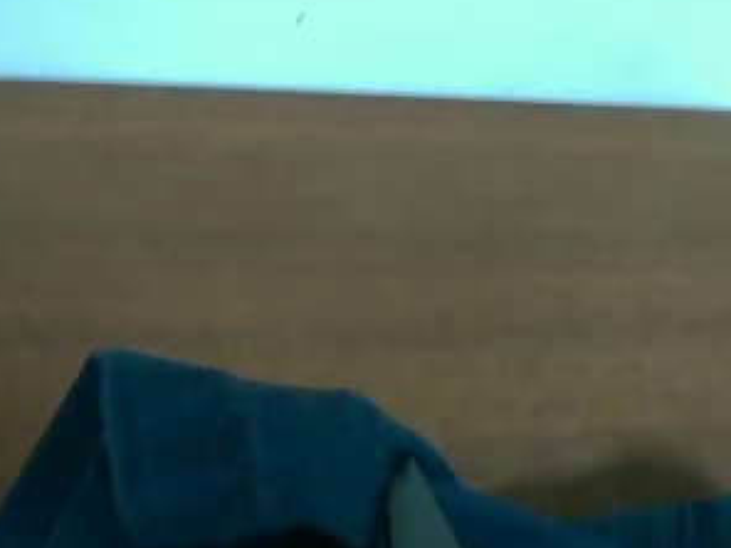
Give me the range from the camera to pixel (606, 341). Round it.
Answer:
Pixel (606, 341) has a depth from the camera of 28 cm.
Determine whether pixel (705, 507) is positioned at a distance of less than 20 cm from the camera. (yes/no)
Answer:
no
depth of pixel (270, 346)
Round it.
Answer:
Looking through the camera, pixel (270, 346) is about 26 cm away.
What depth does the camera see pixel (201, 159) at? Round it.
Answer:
The depth of pixel (201, 159) is 30 cm.
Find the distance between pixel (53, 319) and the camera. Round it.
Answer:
Seen from the camera, pixel (53, 319) lies at a depth of 25 cm.
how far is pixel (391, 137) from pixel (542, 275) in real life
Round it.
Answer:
The estimated distance from pixel (391, 137) to pixel (542, 275) is 8 cm.
